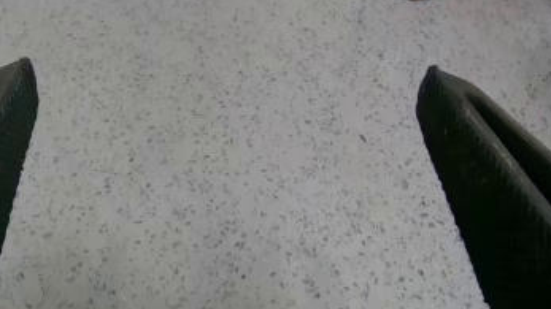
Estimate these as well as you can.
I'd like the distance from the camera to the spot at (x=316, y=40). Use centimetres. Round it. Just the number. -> 43
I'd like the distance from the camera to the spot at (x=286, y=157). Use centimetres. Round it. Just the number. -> 35
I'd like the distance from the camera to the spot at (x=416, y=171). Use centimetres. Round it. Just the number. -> 35
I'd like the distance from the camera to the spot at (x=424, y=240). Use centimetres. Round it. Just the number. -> 32
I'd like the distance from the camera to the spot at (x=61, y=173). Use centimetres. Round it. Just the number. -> 32
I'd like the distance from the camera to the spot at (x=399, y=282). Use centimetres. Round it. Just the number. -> 30
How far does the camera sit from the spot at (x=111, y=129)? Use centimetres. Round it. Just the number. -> 34
